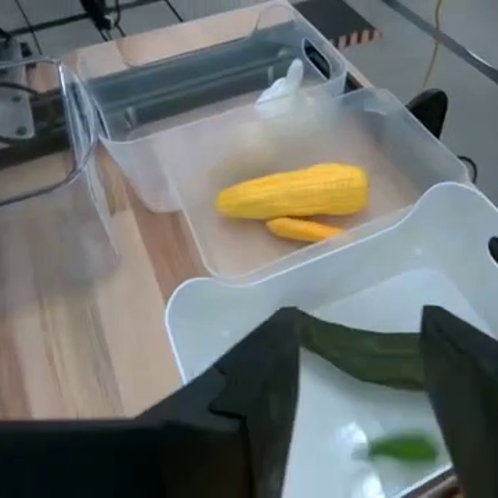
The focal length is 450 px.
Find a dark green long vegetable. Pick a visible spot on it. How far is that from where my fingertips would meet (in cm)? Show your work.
Where the fingertips would meet: pixel (361, 329), depth ≈ 10.9 cm
Dark green long vegetable: pixel (375, 357), depth ≈ 26.1 cm
Forward = object depth - fingertip depth = 26.1 - 10.9 = 15.2 cm
Right of the fingertips ≈ 2.3 cm
Down from the fingertips ≈ 4.2 cm
Total distance = √(forward² + right² + down²) = √(15.2² + 2.3² + 4.2²) = 15.9 cm
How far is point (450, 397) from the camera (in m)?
0.087
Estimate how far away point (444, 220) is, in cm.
29.7
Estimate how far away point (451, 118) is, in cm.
185.6
